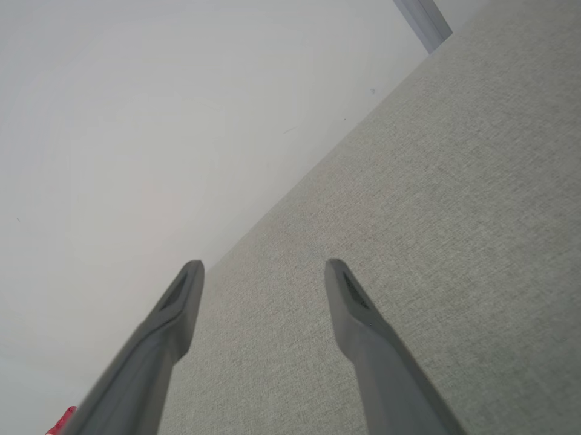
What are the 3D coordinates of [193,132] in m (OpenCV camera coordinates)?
(-0.181, -0.159, 0.540)

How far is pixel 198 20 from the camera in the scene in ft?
1.502

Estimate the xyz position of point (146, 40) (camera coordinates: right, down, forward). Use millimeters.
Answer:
(-234, -290, 457)

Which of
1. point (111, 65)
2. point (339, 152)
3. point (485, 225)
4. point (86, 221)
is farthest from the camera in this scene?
point (86, 221)

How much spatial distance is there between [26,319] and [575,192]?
1.033 m

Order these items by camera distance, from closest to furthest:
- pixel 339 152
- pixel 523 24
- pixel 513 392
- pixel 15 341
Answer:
pixel 513 392, pixel 523 24, pixel 339 152, pixel 15 341

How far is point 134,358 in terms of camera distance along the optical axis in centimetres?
6.7

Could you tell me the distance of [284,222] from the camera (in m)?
0.378

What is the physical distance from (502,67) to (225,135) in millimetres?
419

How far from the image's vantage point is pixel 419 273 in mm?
202

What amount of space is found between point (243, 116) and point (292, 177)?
0.158 m

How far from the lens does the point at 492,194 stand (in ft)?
0.643

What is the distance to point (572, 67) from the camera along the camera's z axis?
207 millimetres

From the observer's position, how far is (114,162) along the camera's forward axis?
0.542 meters

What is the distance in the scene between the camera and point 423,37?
21.03 inches

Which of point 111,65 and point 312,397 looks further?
point 111,65

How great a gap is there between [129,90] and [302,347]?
500mm

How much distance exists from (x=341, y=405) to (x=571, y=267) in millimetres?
145

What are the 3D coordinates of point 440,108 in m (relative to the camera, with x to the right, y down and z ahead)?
(0.135, -0.099, 0.284)

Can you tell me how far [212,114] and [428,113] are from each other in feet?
1.220

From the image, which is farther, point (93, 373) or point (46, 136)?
point (93, 373)

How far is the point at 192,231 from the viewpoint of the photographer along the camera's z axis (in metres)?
0.644

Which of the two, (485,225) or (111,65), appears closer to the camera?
(485,225)
